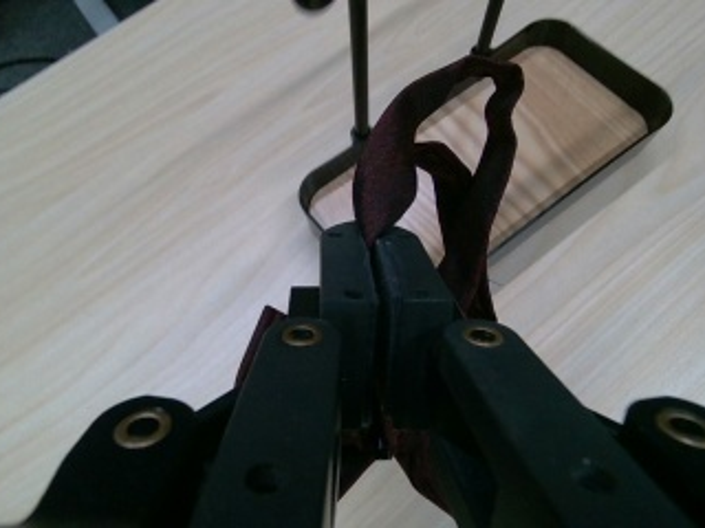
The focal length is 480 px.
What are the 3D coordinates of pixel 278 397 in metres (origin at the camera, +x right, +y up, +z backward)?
(-0.010, -0.017, -0.062)

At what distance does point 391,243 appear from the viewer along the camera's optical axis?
10.3cm

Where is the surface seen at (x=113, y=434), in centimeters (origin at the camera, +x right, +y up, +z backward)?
(-3.0, -2.1, -5.8)

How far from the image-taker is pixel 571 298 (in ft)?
0.868

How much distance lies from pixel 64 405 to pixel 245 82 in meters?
0.239

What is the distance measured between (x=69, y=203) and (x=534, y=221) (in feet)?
0.959

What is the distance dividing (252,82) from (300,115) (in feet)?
0.157

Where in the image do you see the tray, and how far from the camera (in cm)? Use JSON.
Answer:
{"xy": [624, 84], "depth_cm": 29.1}

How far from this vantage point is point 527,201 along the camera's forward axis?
0.278 meters

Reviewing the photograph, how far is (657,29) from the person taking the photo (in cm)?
32.8

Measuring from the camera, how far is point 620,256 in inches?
10.68

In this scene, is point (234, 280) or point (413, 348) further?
point (234, 280)

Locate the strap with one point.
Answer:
[386, 179]

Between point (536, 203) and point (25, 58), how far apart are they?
147.6 cm

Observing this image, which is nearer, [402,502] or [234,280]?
[402,502]

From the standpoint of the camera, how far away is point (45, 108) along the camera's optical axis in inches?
13.53

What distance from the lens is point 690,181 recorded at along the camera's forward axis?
28.6cm

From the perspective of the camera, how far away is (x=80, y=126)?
13.18 inches

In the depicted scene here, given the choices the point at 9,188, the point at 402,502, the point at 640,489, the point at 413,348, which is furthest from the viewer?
the point at 9,188
